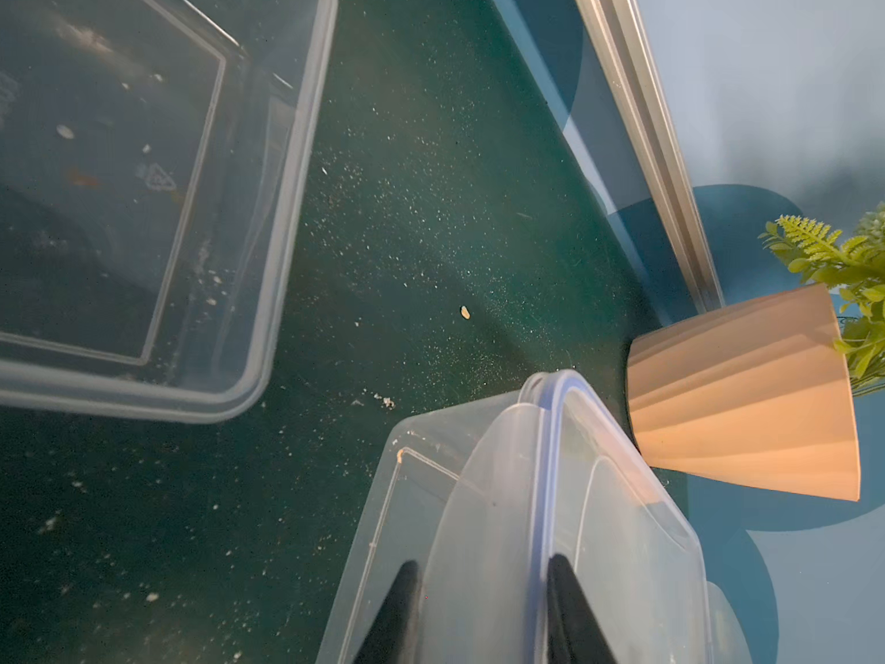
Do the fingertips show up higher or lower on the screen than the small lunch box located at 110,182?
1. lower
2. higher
1
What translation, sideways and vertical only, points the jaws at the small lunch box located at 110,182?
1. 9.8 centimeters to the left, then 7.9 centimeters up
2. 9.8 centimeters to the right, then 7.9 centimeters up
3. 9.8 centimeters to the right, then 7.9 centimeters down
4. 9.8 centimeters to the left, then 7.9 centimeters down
1
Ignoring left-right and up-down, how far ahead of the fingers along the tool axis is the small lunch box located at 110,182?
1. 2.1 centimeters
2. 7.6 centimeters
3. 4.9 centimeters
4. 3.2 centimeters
3
